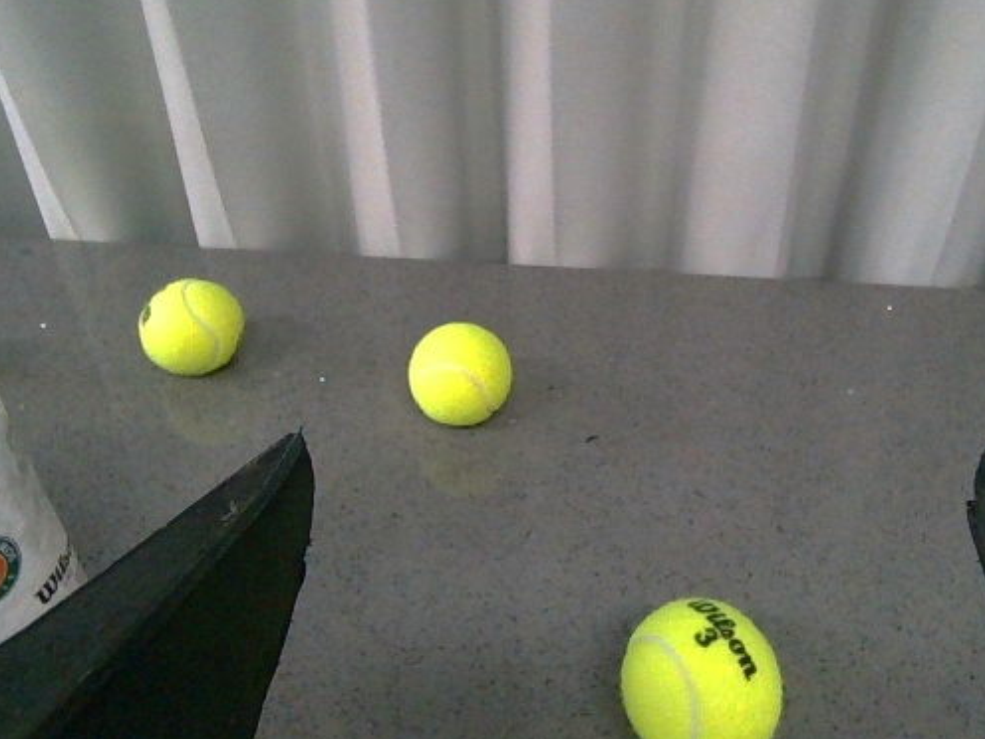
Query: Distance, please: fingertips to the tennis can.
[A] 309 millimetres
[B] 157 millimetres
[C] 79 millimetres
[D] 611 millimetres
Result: A
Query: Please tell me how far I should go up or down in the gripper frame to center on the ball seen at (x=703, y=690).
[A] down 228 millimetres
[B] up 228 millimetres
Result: A
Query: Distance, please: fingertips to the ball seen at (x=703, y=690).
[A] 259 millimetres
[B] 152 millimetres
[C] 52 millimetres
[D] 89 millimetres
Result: A
